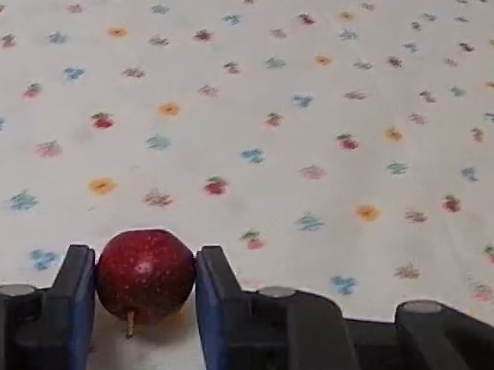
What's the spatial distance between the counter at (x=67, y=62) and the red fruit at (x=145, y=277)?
Around 12.2 cm.
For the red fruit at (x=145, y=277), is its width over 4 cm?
No.
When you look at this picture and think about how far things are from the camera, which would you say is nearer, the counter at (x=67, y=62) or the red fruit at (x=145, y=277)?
The red fruit.
